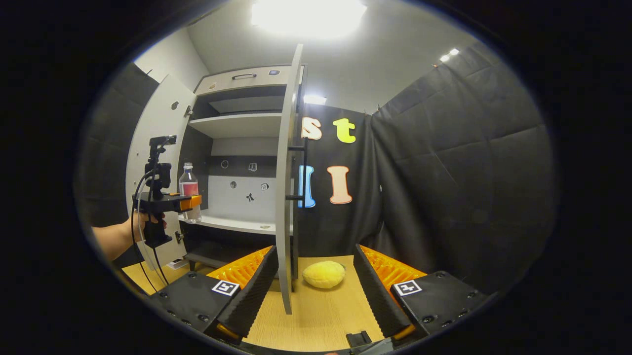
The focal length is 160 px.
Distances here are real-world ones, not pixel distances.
dist pixel [371, 158] to pixel [405, 196]? Answer in a sentence. Pixel [405, 196] lies at a distance from pixel [371, 158] of about 47.5 cm.
In this picture, how far from the camera is pixel [209, 256]? Answer in a sentence. Pixel [209, 256] lies at roughly 50.7 cm from the camera.
Range to pixel [371, 158]? Answer in a sentence. The camera sees pixel [371, 158] at a depth of 121.5 cm.
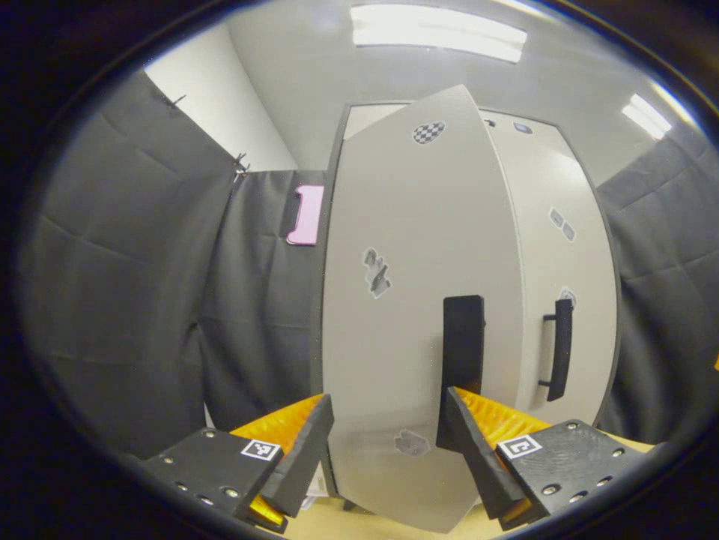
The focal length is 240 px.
dist pixel [182, 332] to pixel [307, 182]? Answer in a sentence. Pixel [307, 182] lies at a distance from pixel [182, 332] of about 93.7 cm.
In this picture, how far from the camera is pixel [553, 137]? Answer in a sentence. Pixel [553, 137] lies at roughly 32.7 cm from the camera.
Range to pixel [182, 332]? Answer in a sentence. The camera sees pixel [182, 332] at a depth of 68.2 cm.
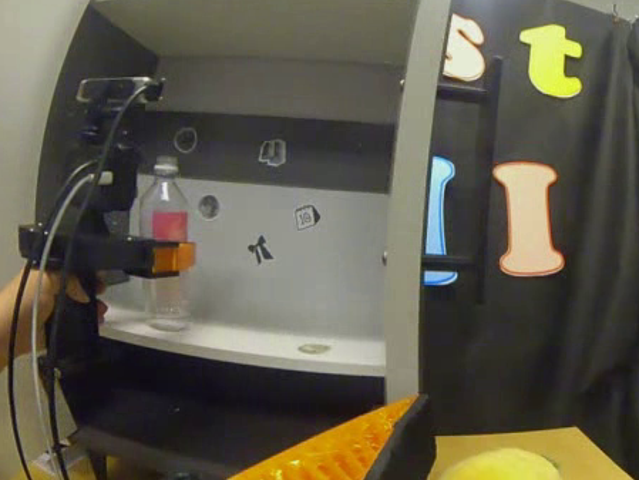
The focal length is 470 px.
dist pixel [581, 80] to pixel [540, 230]? Answer in a sentence. Pixel [540, 230] lies at a distance from pixel [581, 80] of about 51.5 cm.
In this picture, how far from the camera is pixel [407, 358]? Answer in a sentence. Pixel [407, 358] lies at roughly 20.8 cm from the camera.
Range to pixel [249, 59]? Answer in a sentence. The camera sees pixel [249, 59] at a depth of 76.2 cm.
